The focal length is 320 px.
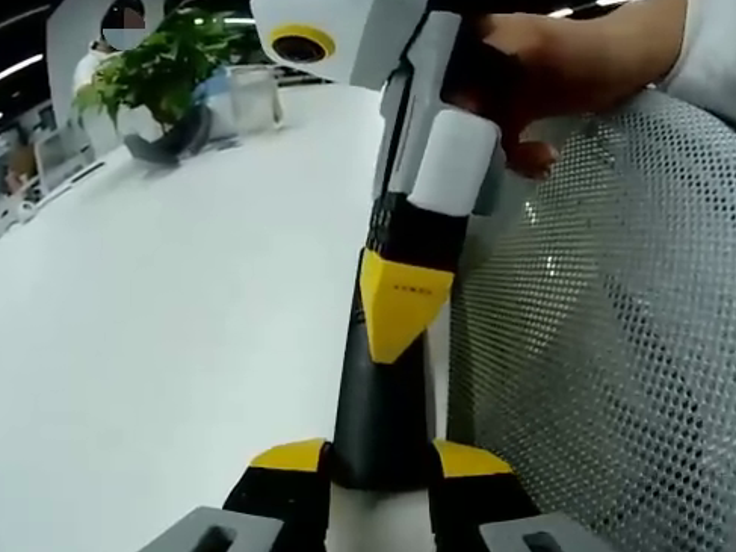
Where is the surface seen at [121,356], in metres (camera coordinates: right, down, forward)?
(-0.163, 0.051, 0.160)

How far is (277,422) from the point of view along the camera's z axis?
0.433 feet

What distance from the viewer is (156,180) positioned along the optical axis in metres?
0.414

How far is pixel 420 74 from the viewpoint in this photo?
83 millimetres

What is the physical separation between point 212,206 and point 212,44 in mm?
414

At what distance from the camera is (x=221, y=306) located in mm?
193

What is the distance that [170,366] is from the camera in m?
0.155

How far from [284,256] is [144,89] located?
1.753ft

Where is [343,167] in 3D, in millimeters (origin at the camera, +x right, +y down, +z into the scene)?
(-29, -129, 364)

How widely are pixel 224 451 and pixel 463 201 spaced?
0.140 metres

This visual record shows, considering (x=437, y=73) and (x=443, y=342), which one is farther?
(x=443, y=342)

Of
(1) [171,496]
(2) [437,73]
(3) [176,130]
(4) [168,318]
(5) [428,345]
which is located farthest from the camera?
(3) [176,130]

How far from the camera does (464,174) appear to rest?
3.24 inches

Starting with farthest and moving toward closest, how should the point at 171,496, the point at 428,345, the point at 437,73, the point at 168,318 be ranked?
the point at 168,318 → the point at 428,345 → the point at 171,496 → the point at 437,73

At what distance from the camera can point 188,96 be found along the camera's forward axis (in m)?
0.463

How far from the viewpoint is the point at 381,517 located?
0.096m

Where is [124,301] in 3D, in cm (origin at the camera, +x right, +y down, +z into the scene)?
(-19.4, 1.9, 20.0)

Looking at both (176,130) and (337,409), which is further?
(176,130)

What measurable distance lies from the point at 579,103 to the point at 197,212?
0.341 metres

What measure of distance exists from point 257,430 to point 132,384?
9.1 cm

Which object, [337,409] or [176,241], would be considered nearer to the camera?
[337,409]

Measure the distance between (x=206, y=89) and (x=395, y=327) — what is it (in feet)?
2.023

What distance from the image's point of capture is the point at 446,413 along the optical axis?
0.133 metres
